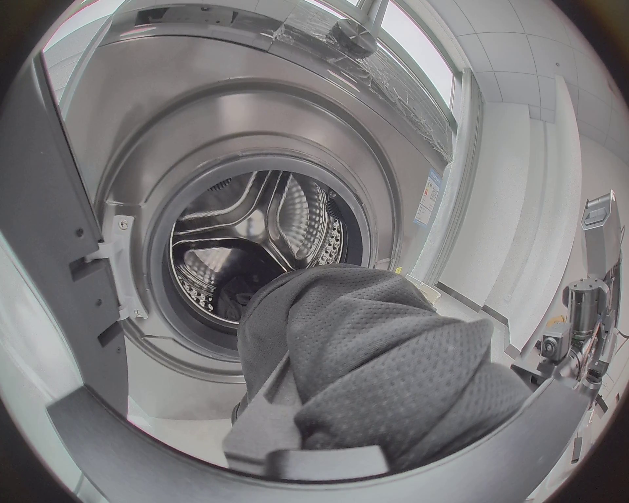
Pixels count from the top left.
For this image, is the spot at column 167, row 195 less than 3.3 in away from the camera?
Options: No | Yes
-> No
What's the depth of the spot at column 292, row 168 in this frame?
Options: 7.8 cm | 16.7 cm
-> 16.7 cm
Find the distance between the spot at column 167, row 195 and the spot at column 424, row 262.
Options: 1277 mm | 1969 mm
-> 1969 mm
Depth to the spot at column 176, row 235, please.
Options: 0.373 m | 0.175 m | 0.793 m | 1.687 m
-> 0.373 m
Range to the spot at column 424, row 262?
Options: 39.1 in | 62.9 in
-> 62.9 in
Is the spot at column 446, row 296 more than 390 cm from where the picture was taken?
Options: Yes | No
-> No
